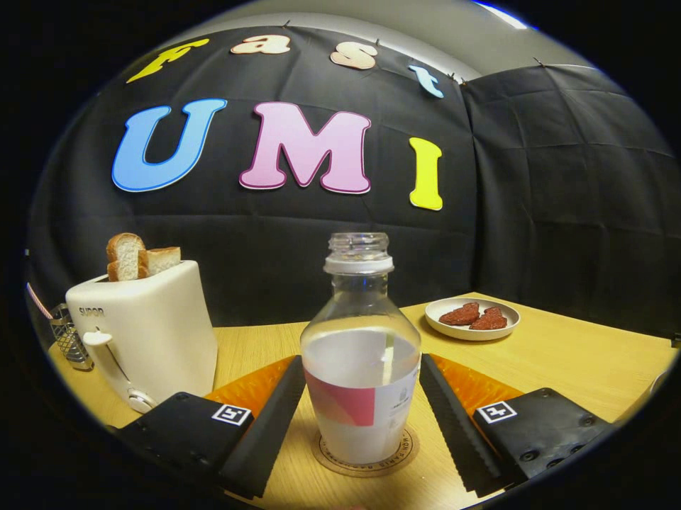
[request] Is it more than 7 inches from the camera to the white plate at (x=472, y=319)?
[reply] Yep
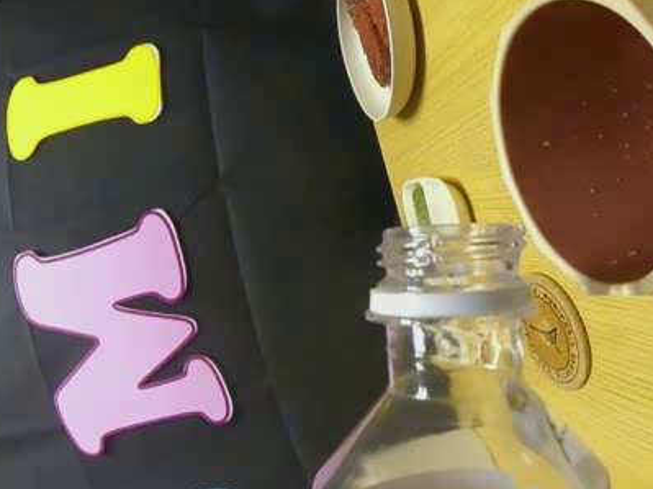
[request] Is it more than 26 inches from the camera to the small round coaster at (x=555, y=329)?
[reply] Nope
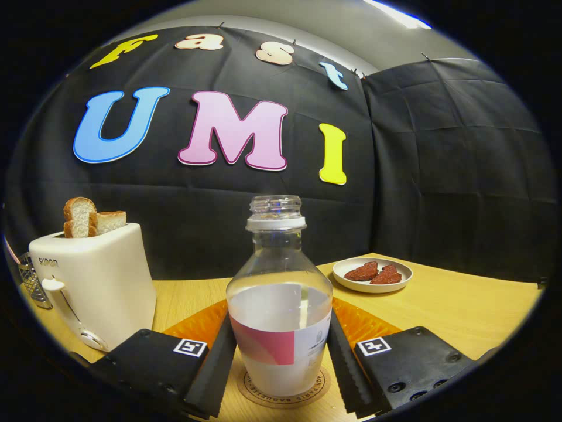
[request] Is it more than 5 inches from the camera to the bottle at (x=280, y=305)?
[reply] Nope
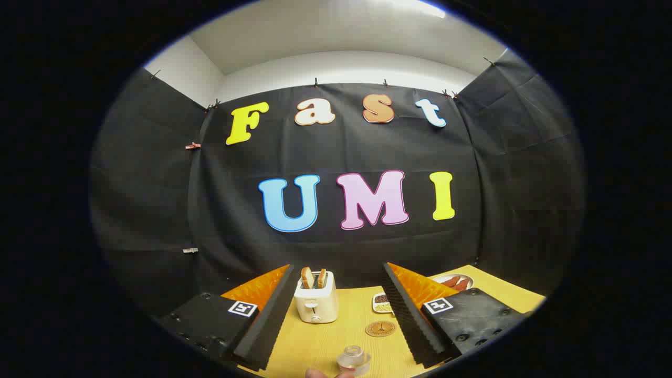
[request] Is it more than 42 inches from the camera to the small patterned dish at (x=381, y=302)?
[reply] Nope
